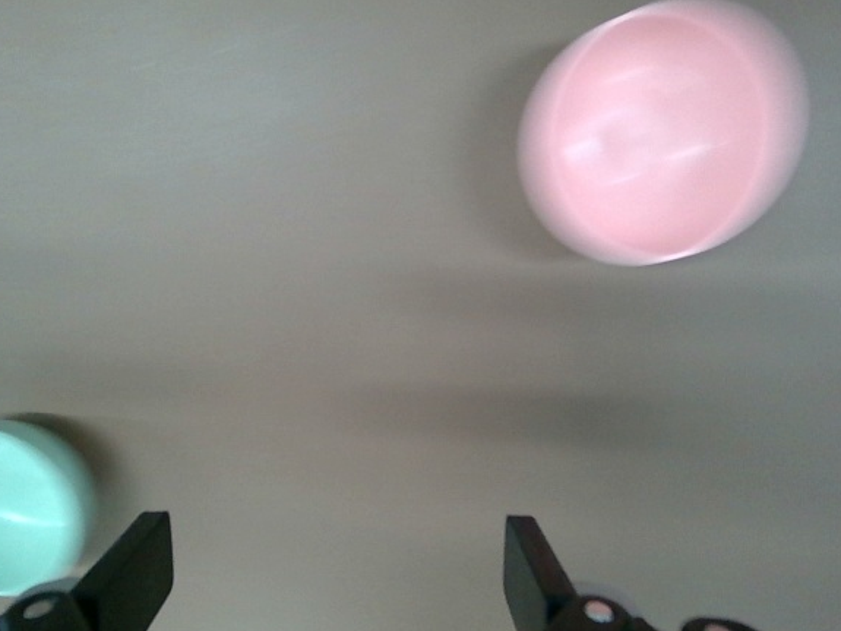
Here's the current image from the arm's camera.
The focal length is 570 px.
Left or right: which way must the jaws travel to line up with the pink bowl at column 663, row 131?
right
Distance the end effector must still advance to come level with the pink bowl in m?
0.201 metres
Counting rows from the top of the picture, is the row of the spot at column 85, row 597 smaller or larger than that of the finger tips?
larger
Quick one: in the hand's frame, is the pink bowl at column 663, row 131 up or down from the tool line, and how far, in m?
up 0.155 metres
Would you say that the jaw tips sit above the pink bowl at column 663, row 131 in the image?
no
